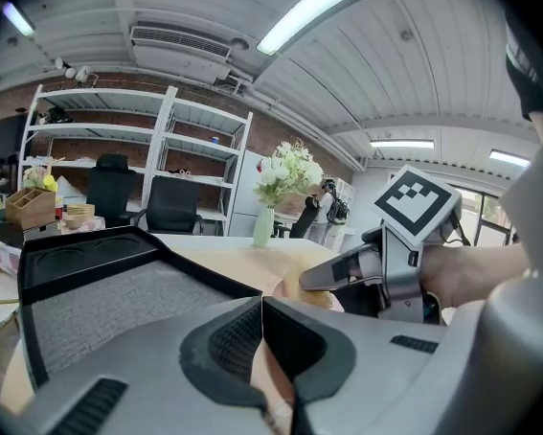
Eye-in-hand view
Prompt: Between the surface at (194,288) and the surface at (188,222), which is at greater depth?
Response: The surface at (188,222) is deeper.

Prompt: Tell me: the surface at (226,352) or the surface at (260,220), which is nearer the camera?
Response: I'd say the surface at (226,352).

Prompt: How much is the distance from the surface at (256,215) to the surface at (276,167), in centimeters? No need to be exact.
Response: Best guess: 170 centimeters.

